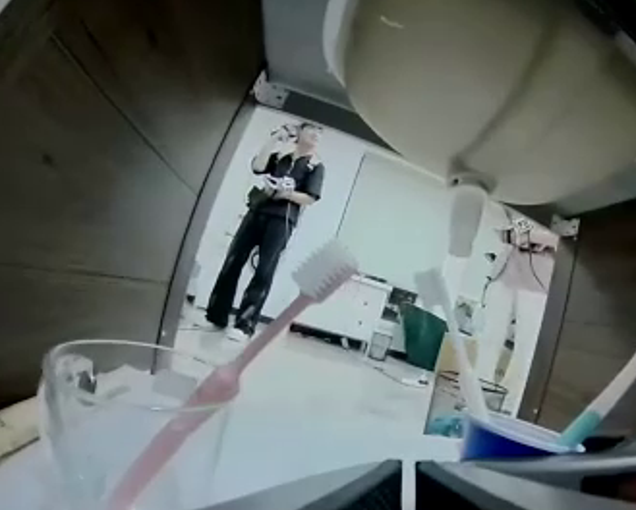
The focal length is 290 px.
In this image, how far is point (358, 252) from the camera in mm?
3928

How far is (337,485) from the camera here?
0.07m

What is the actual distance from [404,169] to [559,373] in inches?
160.61

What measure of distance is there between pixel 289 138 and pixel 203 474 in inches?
96.30

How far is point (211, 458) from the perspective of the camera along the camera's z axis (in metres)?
0.11

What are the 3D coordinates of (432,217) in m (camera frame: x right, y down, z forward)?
(1.607, -0.592, 4.053)

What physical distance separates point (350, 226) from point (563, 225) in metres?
3.43

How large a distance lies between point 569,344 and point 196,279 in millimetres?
3816

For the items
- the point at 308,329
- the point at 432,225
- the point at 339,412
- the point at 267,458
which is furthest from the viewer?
the point at 432,225

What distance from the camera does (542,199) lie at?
1.291 feet

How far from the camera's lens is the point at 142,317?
15.30 inches

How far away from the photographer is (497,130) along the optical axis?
0.965 feet

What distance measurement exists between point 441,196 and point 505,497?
14.851ft

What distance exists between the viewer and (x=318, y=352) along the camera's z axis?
2.38 metres

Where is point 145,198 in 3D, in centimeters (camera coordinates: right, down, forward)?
(-20.0, -7.0, 34.3)

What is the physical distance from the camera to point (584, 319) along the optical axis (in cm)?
42.5

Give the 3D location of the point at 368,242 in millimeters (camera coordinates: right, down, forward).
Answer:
(664, -180, 3957)

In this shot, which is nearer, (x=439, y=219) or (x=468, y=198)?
(x=468, y=198)

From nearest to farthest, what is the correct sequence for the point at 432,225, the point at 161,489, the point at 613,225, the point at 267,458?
the point at 161,489 → the point at 267,458 → the point at 613,225 → the point at 432,225

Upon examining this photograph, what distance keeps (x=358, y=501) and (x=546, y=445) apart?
0.351 feet

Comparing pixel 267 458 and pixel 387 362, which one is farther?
pixel 387 362

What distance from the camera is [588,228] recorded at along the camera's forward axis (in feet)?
1.62

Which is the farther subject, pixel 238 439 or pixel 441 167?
pixel 441 167
